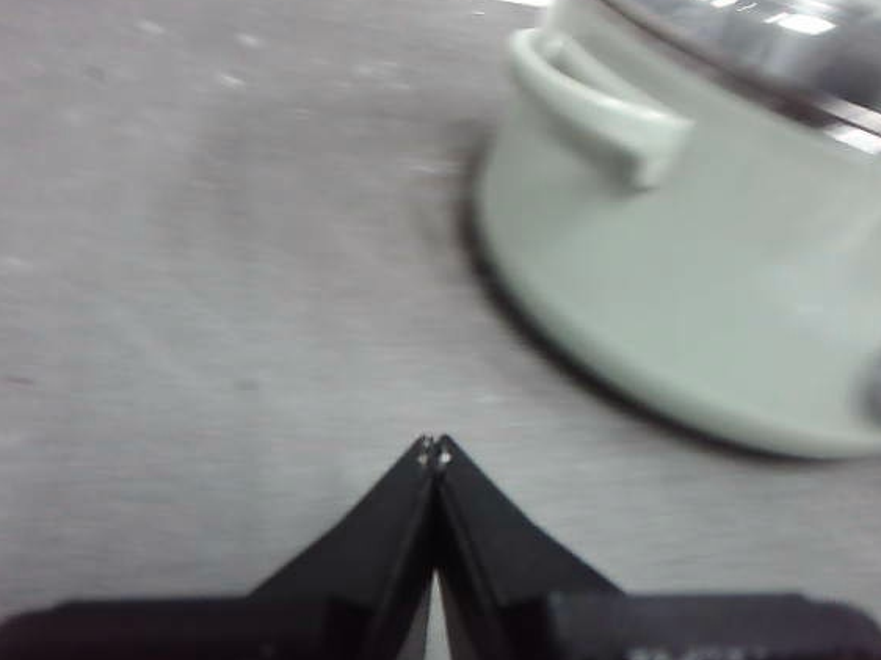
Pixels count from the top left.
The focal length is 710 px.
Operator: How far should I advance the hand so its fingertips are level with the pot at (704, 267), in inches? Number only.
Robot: 4.5
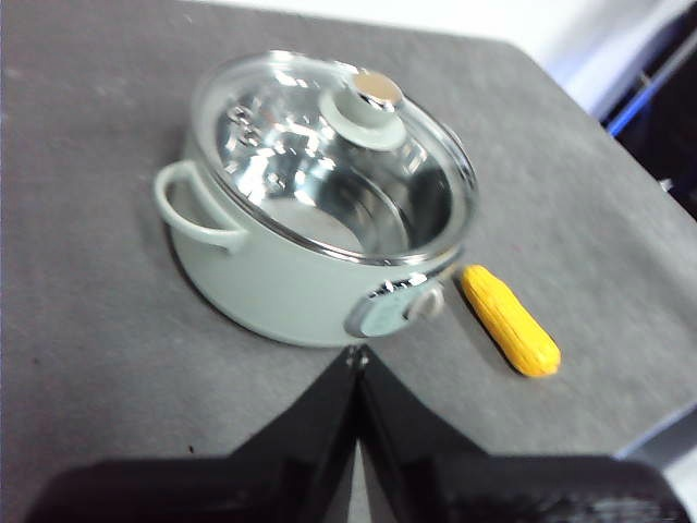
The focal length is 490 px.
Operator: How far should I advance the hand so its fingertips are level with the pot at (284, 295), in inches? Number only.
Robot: 8.0
